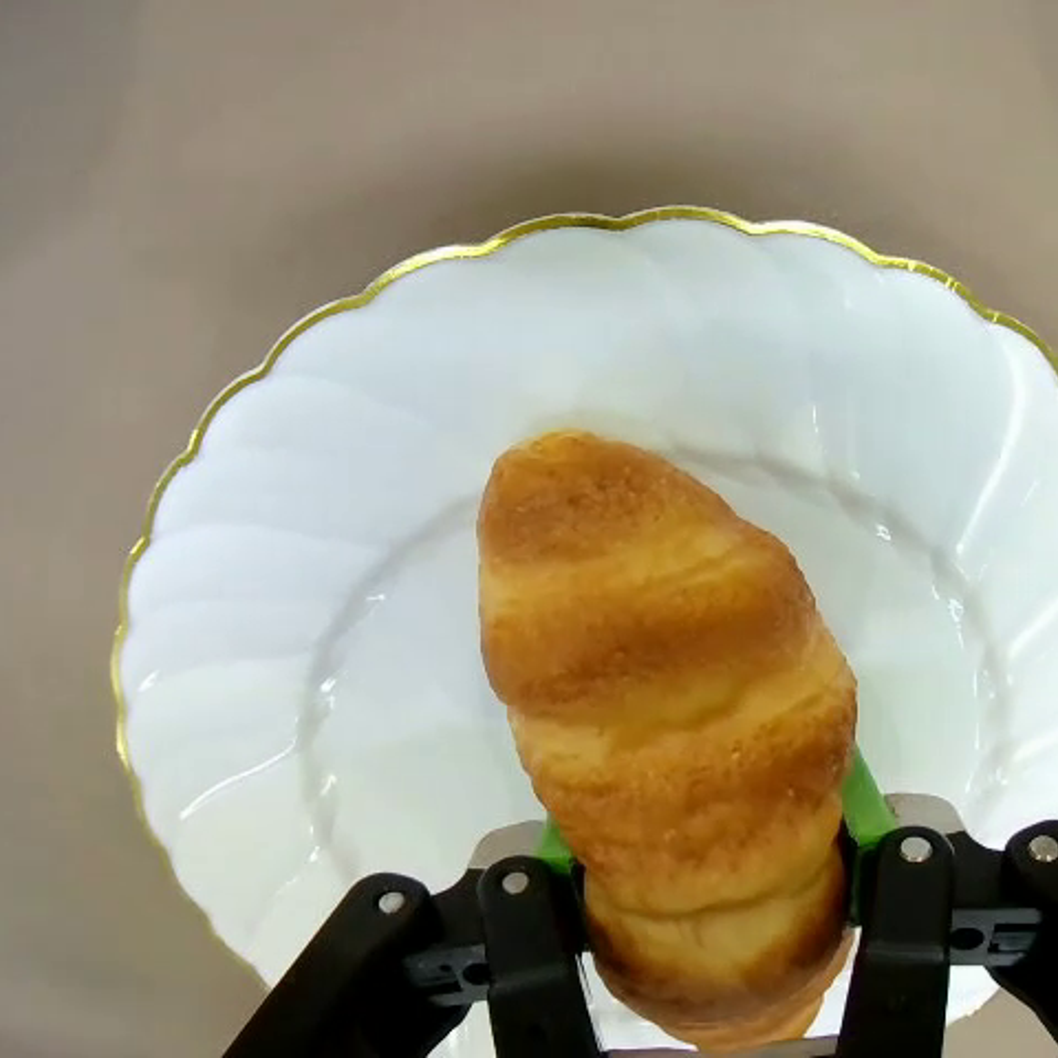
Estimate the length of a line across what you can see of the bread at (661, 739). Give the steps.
Physical span ≈ 5.0 cm
Edge pixels: (534, 788), (851, 668)
Apparent span = sqrt((851 - 534)^2 + (788 - 668)^2) = 339 px
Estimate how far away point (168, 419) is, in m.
0.128
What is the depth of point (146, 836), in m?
0.163
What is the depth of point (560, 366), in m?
0.119
